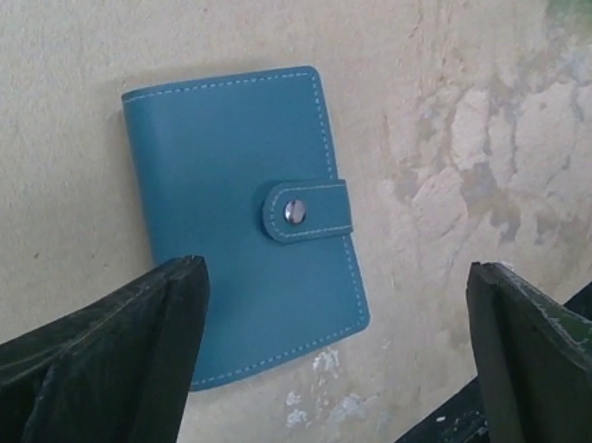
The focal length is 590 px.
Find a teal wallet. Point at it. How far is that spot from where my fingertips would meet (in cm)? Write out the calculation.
Where the fingertips would meet: at (336, 272), depth ≈ 14.8 cm
Teal wallet: at (232, 144), depth ≈ 20.6 cm
Forward = object depth - fingertip depth = 20.6 - 14.8 = 5.8 cm
Right of the fingertips ≈ -4.0 cm
Down from the fingertips ≈ -3.5 cm
Total distance = sqrt(forward^2 + right^2 + down^2) = sqrt(5.8^2 + (-4.0)^2 + (-3.5)^2) = 7.9 cm
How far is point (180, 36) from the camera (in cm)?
22.4
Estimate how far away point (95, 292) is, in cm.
20.4
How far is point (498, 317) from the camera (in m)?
0.12
